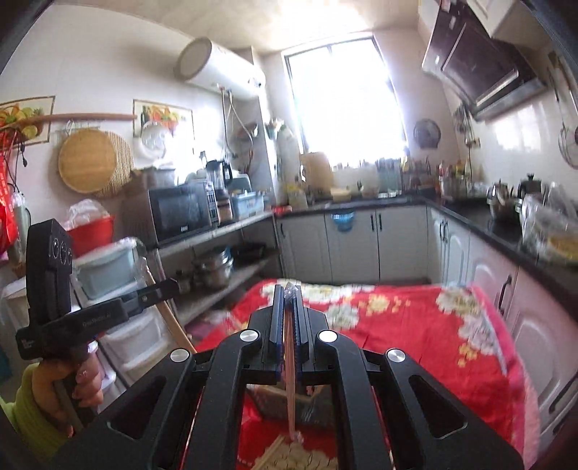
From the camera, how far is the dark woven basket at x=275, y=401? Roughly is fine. 26 cm.
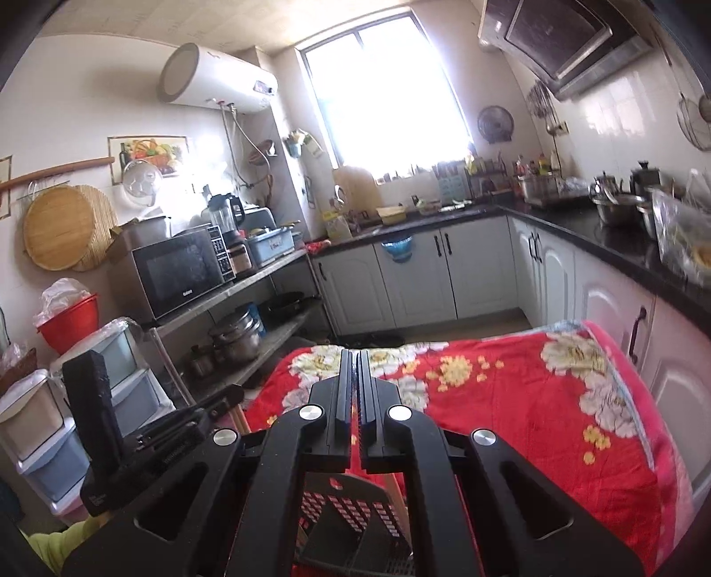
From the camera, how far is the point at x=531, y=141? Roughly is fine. 148 cm.
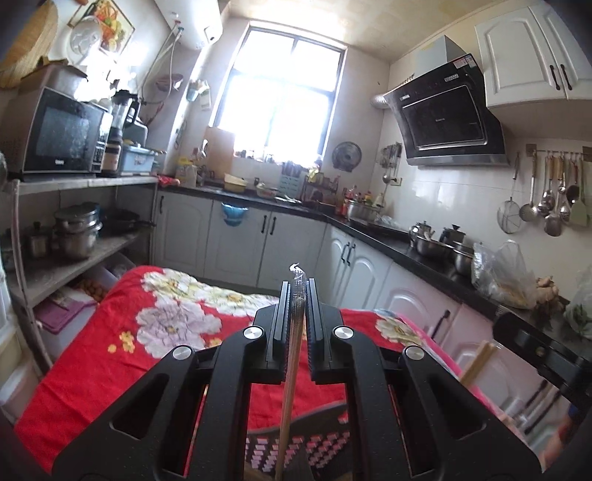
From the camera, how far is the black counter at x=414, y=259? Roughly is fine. 72 cm.
